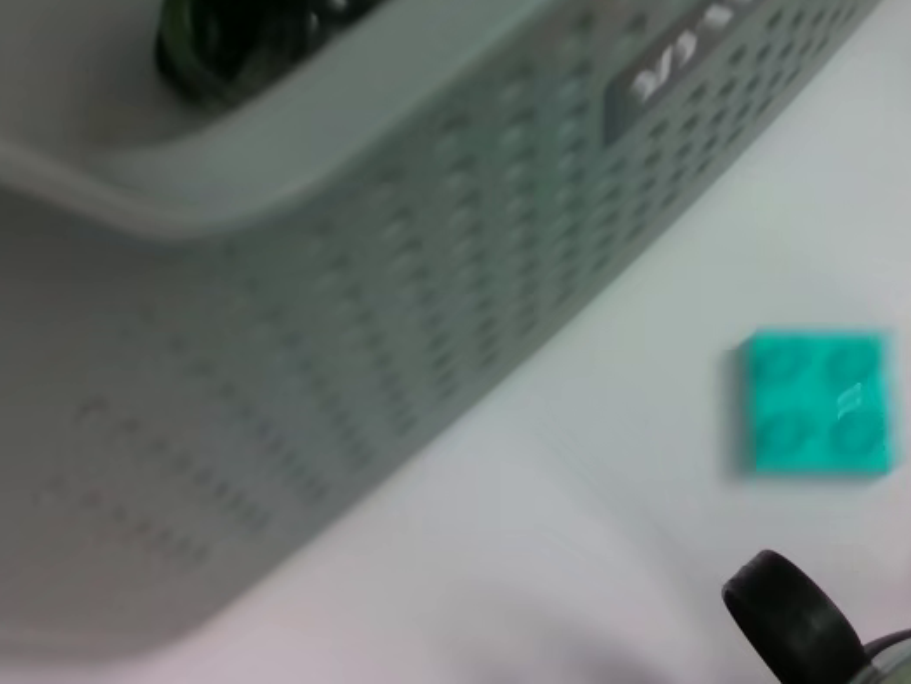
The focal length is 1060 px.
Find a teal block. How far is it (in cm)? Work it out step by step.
Pixel: (816, 402)
Edge pixels: (734, 403), (891, 403)
Size in the image = 891 - 734 = 157 px
Physical size ≈ 3.5 cm
Depth = focal length * physical size / size in the image = 1060 * 3.5 / 157 = 23.6 cm
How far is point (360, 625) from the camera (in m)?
0.236
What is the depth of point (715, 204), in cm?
27.0
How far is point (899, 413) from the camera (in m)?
0.252
